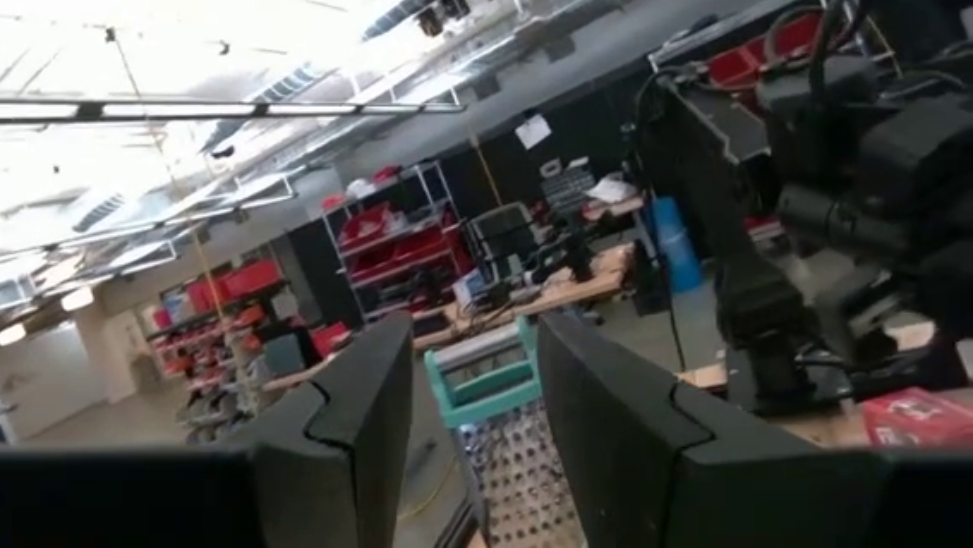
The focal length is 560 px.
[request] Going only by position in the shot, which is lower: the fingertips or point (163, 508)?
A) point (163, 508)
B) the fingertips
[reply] A)
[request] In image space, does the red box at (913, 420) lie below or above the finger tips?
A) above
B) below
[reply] B)
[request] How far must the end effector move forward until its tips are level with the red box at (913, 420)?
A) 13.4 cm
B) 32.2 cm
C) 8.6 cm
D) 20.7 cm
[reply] D)
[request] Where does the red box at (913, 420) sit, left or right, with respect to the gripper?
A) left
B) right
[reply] B)
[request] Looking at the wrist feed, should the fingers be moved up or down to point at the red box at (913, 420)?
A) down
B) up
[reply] A)
